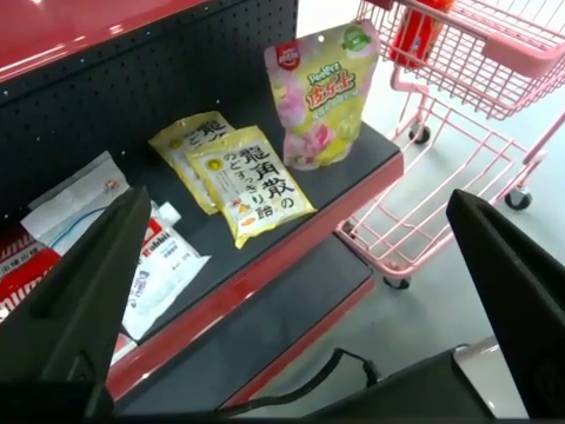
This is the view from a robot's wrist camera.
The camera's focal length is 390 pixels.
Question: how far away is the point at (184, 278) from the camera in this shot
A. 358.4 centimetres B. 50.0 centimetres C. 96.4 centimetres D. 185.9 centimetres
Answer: B.

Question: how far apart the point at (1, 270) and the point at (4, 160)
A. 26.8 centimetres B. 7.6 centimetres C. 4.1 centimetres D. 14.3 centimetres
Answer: D.

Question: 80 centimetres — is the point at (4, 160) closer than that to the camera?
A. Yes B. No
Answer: A.

